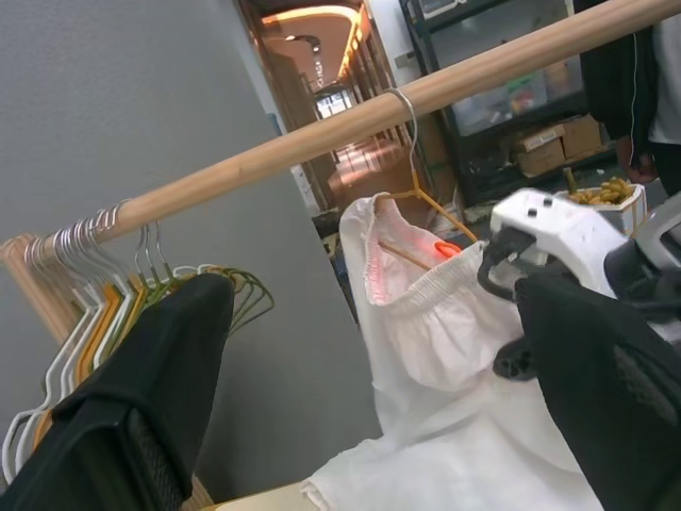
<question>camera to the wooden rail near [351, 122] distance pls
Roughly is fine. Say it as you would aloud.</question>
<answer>Two hundred ninety-four millimetres.</answer>
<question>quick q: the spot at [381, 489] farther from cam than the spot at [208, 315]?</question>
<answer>Yes.</answer>
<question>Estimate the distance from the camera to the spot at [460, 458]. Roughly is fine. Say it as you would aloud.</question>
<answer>Three hundred twenty-nine millimetres.</answer>
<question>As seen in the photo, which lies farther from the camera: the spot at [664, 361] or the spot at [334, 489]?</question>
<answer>The spot at [334, 489].</answer>
